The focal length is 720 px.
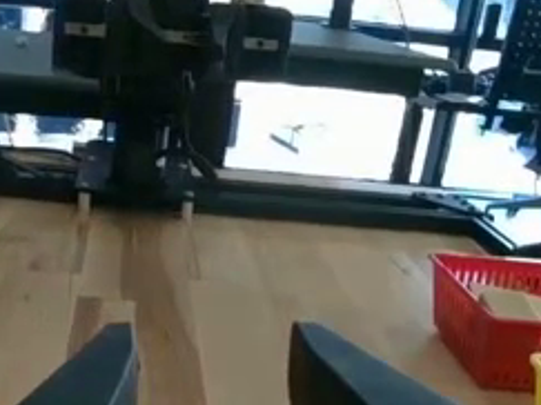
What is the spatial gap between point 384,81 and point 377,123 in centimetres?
187.9

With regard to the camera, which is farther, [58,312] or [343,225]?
[343,225]

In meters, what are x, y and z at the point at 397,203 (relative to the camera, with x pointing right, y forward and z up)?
(0.139, 0.851, -0.002)

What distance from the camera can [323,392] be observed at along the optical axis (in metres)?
0.088

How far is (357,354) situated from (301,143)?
3.045m

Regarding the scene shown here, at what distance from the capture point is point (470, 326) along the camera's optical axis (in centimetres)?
52.2

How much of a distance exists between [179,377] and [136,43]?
0.876 feet

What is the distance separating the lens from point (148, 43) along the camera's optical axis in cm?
56.5

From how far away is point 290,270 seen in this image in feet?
2.158

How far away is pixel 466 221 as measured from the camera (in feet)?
2.741

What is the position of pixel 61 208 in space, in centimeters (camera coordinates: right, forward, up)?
(-21.4, 71.6, -0.6)

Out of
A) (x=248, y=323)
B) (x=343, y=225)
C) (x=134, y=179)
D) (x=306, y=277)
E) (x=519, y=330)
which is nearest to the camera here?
(x=519, y=330)

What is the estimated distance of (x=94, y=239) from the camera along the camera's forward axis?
25.61 inches

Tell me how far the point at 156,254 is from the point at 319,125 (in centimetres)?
251.6

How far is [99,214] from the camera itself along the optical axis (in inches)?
28.31

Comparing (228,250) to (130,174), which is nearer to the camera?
(228,250)

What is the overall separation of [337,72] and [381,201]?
0.473 metres

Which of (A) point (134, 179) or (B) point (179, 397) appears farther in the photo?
(A) point (134, 179)

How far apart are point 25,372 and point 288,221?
1.347ft

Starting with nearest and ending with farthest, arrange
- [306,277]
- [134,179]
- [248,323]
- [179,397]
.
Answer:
1. [179,397]
2. [248,323]
3. [306,277]
4. [134,179]

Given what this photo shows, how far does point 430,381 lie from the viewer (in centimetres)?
50.5

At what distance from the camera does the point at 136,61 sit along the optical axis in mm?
573

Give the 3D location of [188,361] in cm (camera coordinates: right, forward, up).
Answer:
(-5.5, 47.3, -10.6)
